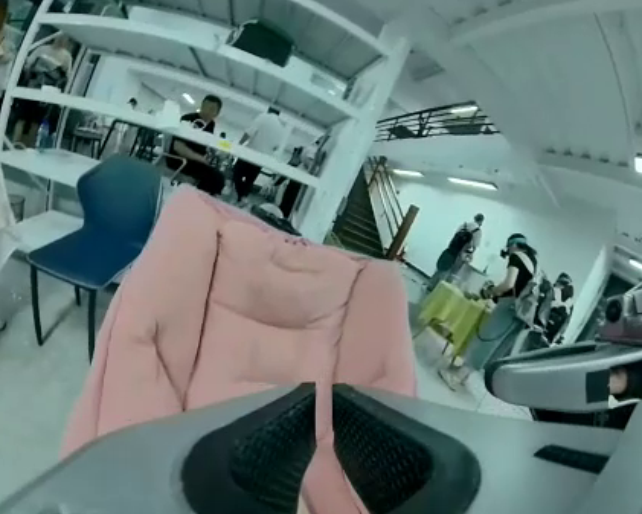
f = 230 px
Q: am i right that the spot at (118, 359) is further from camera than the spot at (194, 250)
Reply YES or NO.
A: NO.
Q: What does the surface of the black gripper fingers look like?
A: The black gripper fingers have a textured, mesh-like pattern of small cells.
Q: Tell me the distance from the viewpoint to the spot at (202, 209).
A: 454 mm.
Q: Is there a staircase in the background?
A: Yes, a staircase can be seen in the background.
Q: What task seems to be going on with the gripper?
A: Handling or moving a pink padded chair
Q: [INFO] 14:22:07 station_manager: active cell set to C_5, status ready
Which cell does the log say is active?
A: C_5
